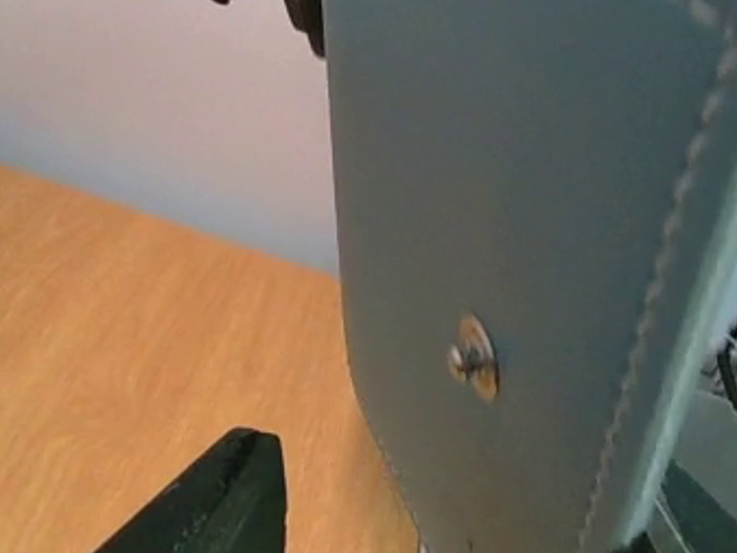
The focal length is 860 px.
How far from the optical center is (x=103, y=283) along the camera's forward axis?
0.692m

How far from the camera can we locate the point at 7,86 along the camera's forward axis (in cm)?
78.6

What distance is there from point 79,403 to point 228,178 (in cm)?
28.5

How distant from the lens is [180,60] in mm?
754

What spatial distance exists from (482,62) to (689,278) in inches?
1.20

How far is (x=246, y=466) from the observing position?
9.1 centimetres

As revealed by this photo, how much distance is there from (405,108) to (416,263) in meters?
0.022

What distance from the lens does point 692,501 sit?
7.6 cm

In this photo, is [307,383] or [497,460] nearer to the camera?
[497,460]

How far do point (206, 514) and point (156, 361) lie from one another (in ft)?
1.891

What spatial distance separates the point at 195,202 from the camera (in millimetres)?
818

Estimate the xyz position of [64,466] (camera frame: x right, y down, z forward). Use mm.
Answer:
(-180, 112, 540)

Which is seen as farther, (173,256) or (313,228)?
(313,228)

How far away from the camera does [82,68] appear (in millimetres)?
769

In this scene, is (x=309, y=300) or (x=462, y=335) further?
(x=309, y=300)

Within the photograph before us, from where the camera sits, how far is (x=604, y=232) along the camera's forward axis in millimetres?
68

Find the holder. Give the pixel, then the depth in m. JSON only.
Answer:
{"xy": [547, 202], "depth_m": 0.075}

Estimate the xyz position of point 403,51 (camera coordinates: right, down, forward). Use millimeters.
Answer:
(4, -26, 97)
